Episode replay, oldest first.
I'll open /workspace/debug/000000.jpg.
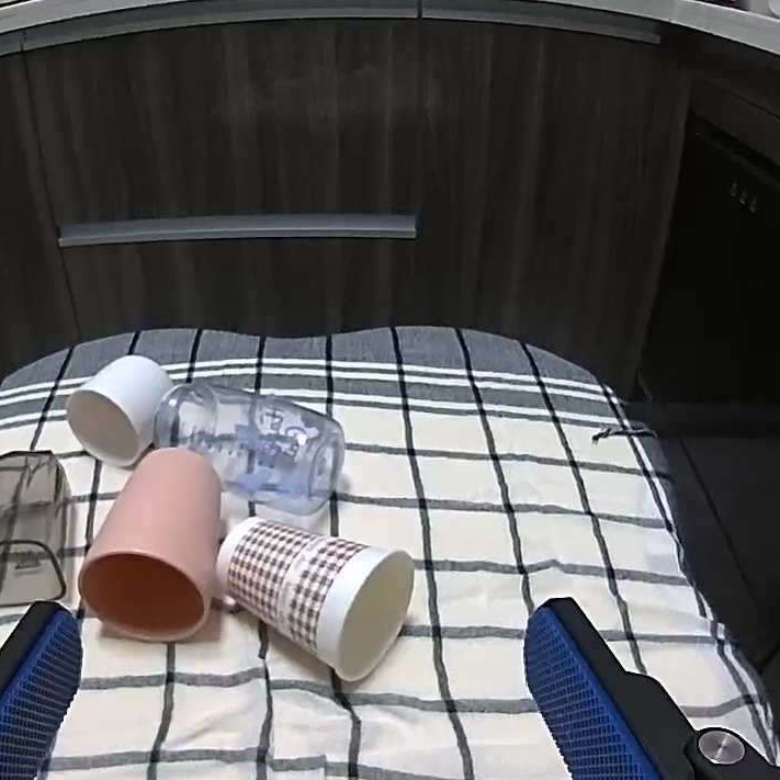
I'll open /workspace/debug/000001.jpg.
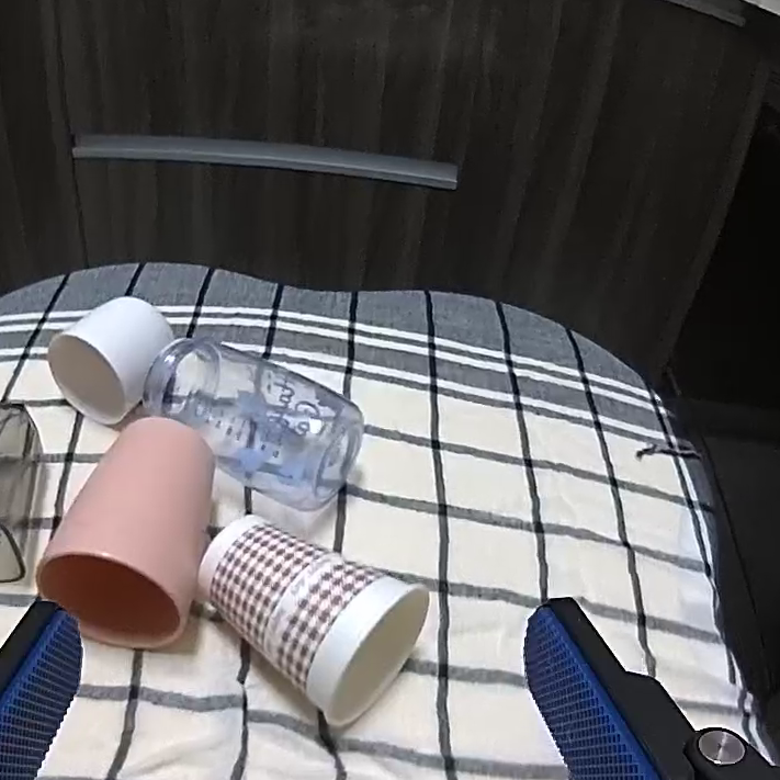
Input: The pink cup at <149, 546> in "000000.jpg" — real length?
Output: My estimate is 0.120 m.
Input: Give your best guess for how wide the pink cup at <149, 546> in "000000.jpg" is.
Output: About 0.068 m, judging by the image.
